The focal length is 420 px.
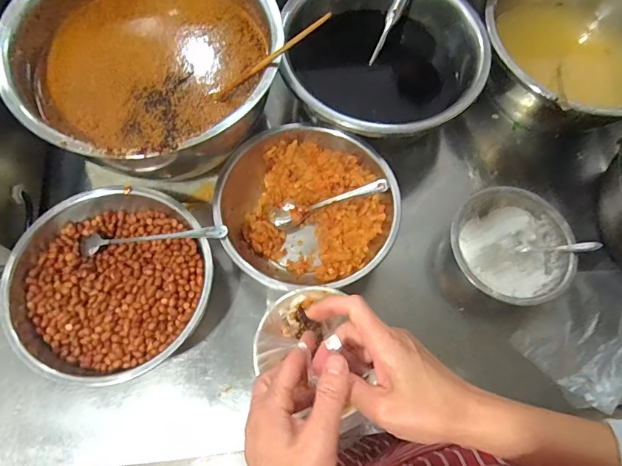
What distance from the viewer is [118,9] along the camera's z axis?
21.92 inches

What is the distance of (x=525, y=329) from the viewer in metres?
0.523

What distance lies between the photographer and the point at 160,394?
1.590 ft

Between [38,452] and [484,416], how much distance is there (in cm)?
45.9

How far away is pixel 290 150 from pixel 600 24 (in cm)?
52.9

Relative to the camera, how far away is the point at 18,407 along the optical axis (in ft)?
1.565

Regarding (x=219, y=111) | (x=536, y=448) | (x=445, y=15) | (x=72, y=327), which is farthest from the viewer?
(x=445, y=15)

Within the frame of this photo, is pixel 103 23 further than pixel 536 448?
Yes

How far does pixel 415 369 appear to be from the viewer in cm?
29.3

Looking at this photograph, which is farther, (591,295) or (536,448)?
(591,295)

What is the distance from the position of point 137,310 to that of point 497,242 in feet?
1.451

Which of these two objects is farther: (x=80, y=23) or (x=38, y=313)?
(x=80, y=23)

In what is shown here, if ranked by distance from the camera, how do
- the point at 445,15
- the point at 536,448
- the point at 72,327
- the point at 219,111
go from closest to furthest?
the point at 536,448, the point at 72,327, the point at 219,111, the point at 445,15

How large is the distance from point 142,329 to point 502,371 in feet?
1.368

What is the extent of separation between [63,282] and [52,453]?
18.4 cm

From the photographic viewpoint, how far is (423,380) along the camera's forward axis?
0.288m

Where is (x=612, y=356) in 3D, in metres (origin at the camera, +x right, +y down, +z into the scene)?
(0.361, 0.148, 0.504)

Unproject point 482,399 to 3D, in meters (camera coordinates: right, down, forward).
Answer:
(0.118, 0.114, 0.289)

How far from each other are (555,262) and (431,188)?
0.588 feet

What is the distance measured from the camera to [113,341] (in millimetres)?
449

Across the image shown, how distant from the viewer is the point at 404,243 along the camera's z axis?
1.837ft

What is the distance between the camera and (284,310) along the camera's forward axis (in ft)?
1.494

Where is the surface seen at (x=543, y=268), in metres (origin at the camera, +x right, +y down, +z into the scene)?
(0.290, 0.045, 0.525)
